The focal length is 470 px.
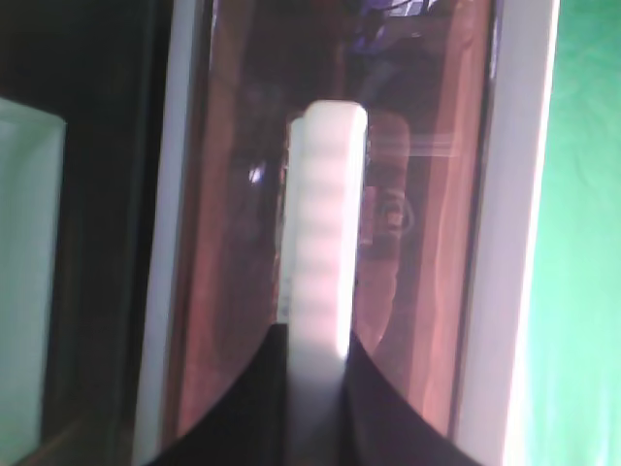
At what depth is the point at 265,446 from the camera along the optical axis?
0.219ft

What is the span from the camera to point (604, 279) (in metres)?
0.333

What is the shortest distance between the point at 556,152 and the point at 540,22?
0.246 metres

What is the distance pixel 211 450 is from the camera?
65mm

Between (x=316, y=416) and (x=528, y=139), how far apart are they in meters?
0.085

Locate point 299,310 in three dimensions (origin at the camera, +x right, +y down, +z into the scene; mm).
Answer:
(-3, 18, 91)

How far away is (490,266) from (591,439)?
0.294m

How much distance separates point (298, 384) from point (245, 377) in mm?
10

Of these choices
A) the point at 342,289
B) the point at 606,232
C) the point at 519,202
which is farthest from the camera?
the point at 606,232

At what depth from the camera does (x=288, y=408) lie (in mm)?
90

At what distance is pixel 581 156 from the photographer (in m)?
0.337

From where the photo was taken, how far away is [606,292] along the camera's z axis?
333 millimetres

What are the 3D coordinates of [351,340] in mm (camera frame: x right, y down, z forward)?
(8, 27, 103)

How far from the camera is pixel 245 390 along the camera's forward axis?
8.3 centimetres

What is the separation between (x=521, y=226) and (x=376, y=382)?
61 mm

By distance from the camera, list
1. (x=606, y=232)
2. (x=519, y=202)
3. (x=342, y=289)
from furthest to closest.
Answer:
(x=606, y=232) → (x=519, y=202) → (x=342, y=289)

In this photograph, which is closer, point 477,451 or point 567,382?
point 477,451

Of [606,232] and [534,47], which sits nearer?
[534,47]

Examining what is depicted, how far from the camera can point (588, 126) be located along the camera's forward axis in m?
0.337

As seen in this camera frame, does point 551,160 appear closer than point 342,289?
No

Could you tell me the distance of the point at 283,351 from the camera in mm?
97

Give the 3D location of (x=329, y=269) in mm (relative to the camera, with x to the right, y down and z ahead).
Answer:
(3, 10, 91)
